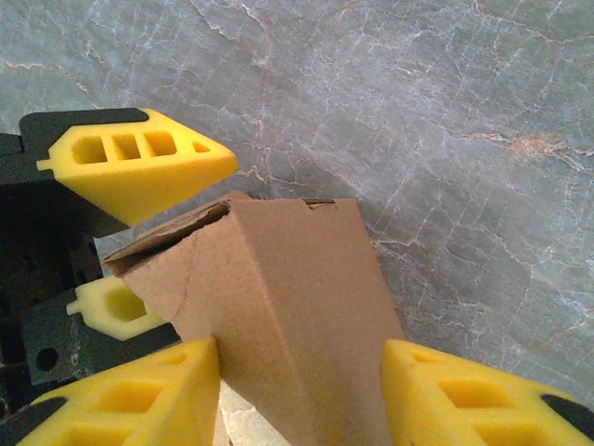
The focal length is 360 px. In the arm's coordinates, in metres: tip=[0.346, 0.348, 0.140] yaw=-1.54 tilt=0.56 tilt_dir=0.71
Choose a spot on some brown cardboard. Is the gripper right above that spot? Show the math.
Brown cardboard: at (277, 278)
Going straight down, the gripper lands at: (302, 356)
Gap right in the picture: about -0.005 m
Gap up in the picture: about 0.021 m
Picture right, in the arm's axes = (cos(yaw), sin(yaw)) = (cos(-1.54), sin(-1.54)) = (0.031, -1.000)
Picture up, in the arm's axes = (-sin(yaw), cos(yaw)) = (1.000, 0.031)
Move = gap right * picture right + gap up * picture up = -0.005 * (0.031, -1.000) + 0.021 * (1.000, 0.031) = (0.021, 0.006) m
New position = tip + move = (0.346, 0.348) + (0.021, 0.006) = (0.367, 0.354) m
Distance to move = sqrt(0.021^2 + 0.006^2) = 0.022 m
Lined up (within 0.02 m)? 0.022 >= 0.02, so no
